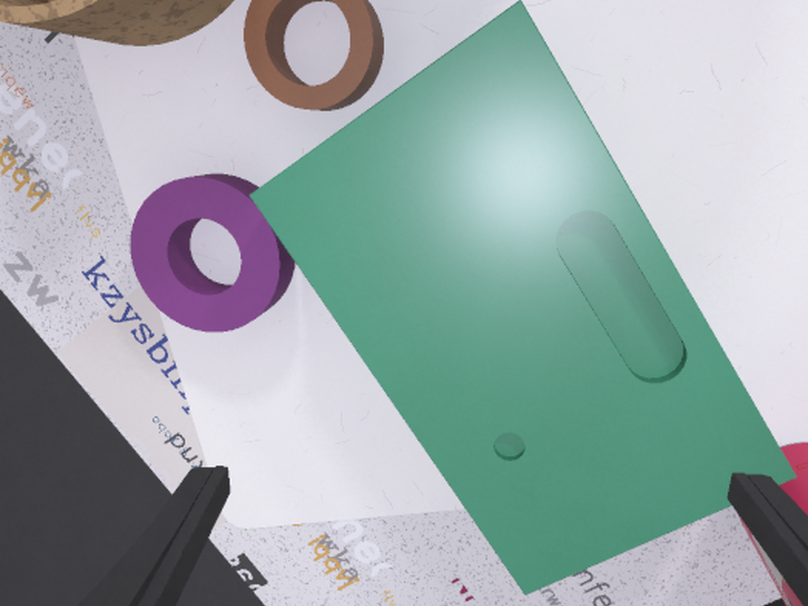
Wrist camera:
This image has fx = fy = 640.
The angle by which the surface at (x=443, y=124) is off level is 0 degrees.
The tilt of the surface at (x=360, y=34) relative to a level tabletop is 0 degrees.
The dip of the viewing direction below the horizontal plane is 71 degrees.
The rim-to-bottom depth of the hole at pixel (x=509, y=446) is 0.3 cm.
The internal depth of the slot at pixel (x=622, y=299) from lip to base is 0.5 cm.
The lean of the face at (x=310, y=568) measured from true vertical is 90 degrees.
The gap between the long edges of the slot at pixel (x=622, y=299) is 2.0 cm.
